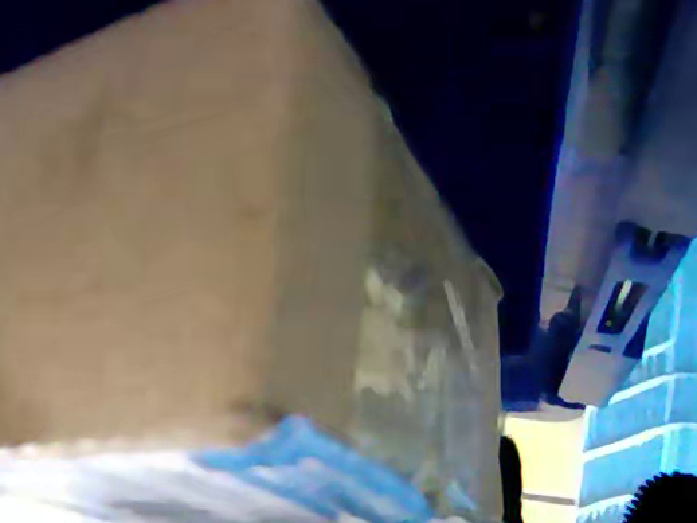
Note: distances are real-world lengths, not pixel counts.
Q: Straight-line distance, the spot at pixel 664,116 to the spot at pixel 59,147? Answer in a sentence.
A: The spot at pixel 59,147 lies at a distance from the spot at pixel 664,116 of about 6.9cm.
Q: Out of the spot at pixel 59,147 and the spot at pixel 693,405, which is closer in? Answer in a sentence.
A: Between the spot at pixel 59,147 and the spot at pixel 693,405, the one that comes first in depth is the spot at pixel 59,147.
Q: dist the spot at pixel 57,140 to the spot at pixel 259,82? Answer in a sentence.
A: Taking depth into account, the spot at pixel 57,140 and the spot at pixel 259,82 are 2.3cm apart.
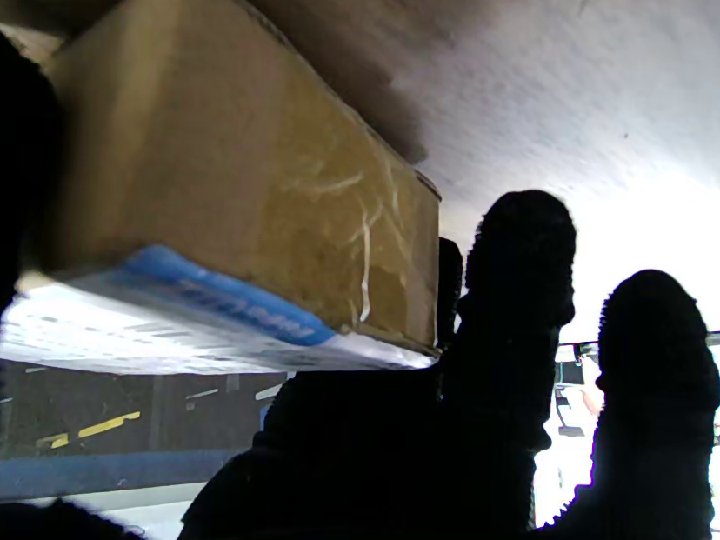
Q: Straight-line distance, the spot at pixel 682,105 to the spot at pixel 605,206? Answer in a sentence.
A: The spot at pixel 605,206 lies at a distance from the spot at pixel 682,105 of about 5.0cm.
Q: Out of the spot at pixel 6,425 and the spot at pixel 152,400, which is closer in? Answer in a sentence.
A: Between the spot at pixel 6,425 and the spot at pixel 152,400, the one that comes first in depth is the spot at pixel 6,425.
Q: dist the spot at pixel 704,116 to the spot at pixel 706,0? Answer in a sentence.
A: Taking depth into account, the spot at pixel 704,116 and the spot at pixel 706,0 are 3.4cm apart.
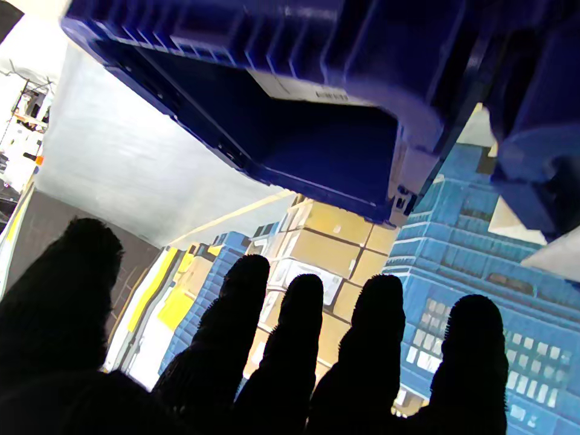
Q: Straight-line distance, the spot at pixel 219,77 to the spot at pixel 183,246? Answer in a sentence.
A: The spot at pixel 183,246 lies at a distance from the spot at pixel 219,77 of about 32.8cm.
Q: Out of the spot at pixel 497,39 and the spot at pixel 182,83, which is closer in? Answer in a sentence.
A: Between the spot at pixel 497,39 and the spot at pixel 182,83, the one that comes first in depth is the spot at pixel 497,39.
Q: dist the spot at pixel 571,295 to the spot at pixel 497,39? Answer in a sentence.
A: Taking depth into account, the spot at pixel 571,295 and the spot at pixel 497,39 are 29.0cm apart.
